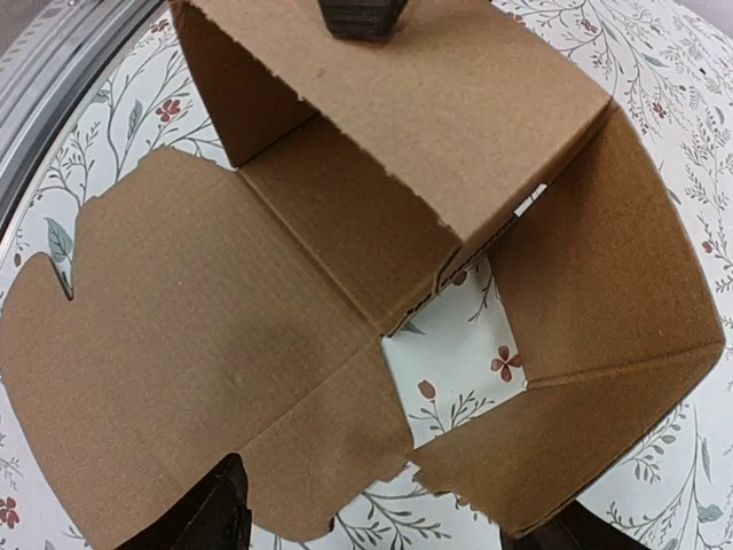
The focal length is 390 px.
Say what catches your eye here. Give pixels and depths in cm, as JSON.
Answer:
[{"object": "floral counter", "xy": [676, 103], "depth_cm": 22.0}, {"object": "half-folded paper box", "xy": [378, 229], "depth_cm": 16.8}]

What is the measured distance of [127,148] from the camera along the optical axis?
0.178 m

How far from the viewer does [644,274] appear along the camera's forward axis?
84mm

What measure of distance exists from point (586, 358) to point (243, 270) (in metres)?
0.134

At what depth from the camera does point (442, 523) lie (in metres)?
0.134

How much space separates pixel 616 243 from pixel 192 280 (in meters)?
0.154

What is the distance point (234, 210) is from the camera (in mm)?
165

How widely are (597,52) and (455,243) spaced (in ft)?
0.693

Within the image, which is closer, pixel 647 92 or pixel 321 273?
pixel 321 273

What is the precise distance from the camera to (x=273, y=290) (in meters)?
0.154

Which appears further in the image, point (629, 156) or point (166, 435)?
point (166, 435)

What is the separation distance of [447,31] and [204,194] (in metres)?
0.130

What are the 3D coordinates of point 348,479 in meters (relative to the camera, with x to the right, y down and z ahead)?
(-0.008, 0.079, 0.135)

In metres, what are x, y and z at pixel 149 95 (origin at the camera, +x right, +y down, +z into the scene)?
(-0.129, -0.105, 0.190)

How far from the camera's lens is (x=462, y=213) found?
6.6 centimetres

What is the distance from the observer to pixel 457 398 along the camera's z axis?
15.0cm

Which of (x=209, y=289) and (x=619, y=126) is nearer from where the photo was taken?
(x=619, y=126)

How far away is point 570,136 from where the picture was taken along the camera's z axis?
0.072m
